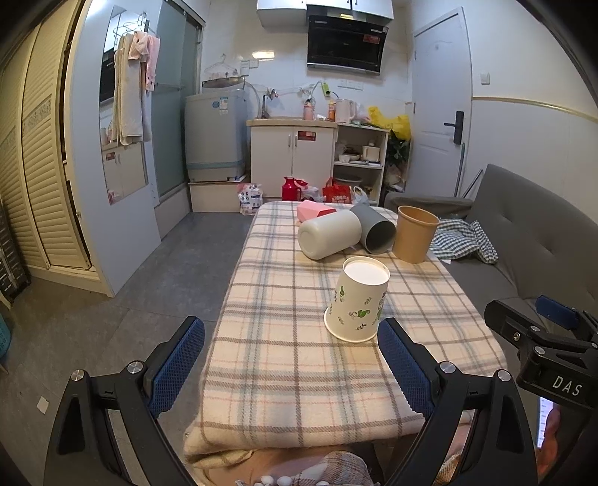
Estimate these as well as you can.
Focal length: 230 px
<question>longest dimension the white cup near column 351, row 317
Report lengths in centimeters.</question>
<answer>Approx. 10.0 centimeters.</answer>
